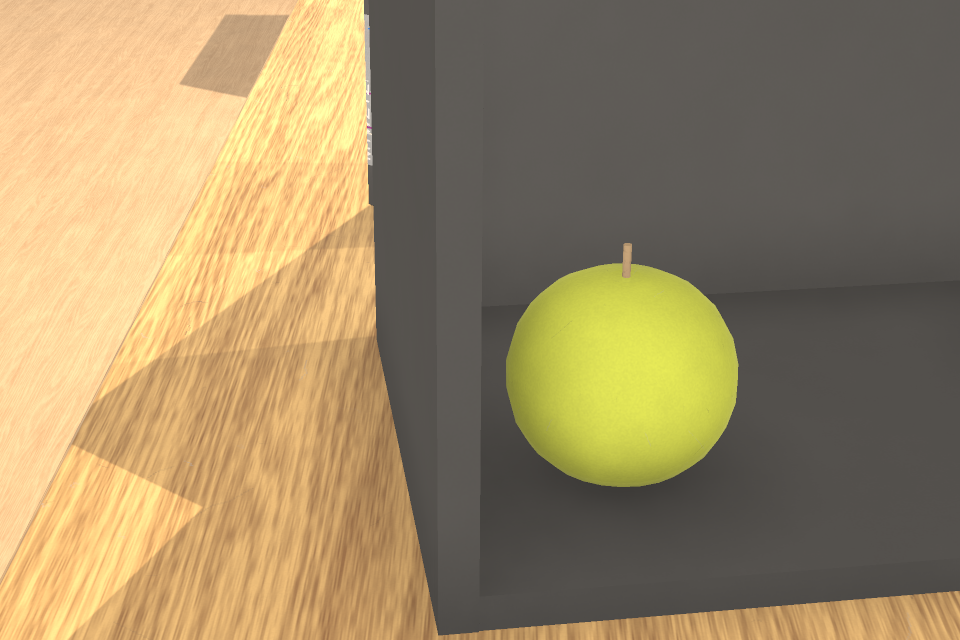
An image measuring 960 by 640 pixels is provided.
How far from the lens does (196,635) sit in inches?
16.92

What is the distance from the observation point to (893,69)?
0.588m

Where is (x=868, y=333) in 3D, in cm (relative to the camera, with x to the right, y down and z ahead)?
(14.5, 0.5, 58.4)

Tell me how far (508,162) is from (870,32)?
5.61 inches

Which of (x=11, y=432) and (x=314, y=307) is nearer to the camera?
(x=314, y=307)

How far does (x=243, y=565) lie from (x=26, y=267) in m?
1.947

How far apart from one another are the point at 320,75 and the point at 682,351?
0.535m

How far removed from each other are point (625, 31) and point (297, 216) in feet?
0.705

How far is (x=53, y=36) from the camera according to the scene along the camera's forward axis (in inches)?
138.74

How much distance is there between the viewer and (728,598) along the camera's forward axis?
0.441 meters

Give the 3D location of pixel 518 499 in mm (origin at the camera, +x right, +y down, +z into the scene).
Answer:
(12, 54, 474)

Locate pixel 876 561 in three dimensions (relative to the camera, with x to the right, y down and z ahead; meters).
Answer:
(0.113, 0.069, 0.445)

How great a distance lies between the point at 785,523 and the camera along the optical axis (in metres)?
0.463

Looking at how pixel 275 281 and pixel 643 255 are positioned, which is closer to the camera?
pixel 643 255

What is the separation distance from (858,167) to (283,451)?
9.76 inches

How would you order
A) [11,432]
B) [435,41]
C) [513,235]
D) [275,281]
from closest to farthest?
[435,41]
[513,235]
[275,281]
[11,432]

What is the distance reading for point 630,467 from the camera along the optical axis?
455mm

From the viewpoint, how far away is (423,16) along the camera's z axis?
1.253 ft

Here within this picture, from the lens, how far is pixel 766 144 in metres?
0.593

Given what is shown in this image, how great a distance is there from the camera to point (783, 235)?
610 mm

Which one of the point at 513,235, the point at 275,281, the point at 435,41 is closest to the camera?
the point at 435,41

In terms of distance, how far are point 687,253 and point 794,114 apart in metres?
0.066

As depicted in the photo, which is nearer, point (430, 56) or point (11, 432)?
point (430, 56)
